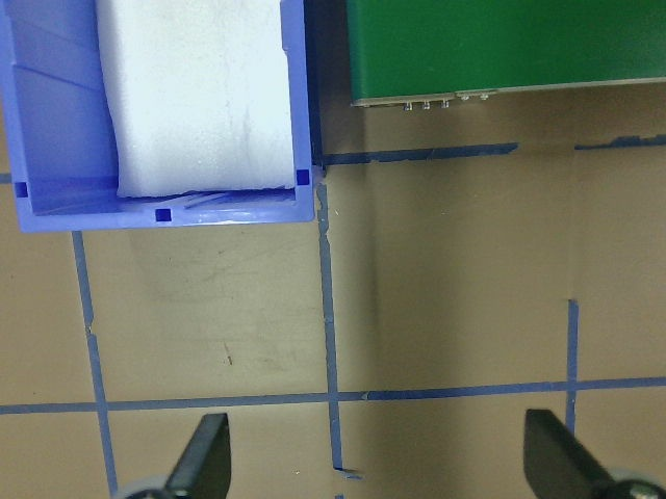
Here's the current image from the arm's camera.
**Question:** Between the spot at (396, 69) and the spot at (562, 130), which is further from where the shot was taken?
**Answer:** The spot at (562, 130)

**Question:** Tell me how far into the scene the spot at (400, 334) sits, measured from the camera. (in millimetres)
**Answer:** 483mm

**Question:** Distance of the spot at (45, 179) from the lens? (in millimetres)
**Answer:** 340mm

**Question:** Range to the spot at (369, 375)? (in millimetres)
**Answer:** 491mm

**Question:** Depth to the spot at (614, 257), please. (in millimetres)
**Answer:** 466mm

